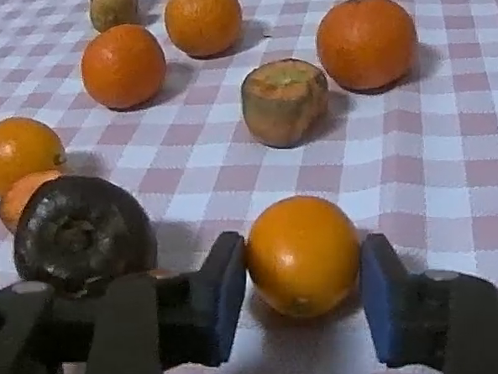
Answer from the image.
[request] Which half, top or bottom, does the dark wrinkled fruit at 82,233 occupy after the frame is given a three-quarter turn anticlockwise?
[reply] top
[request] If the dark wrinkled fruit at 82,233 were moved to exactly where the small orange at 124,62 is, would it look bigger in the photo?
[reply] no
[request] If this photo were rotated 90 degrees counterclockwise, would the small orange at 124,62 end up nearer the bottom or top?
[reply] bottom
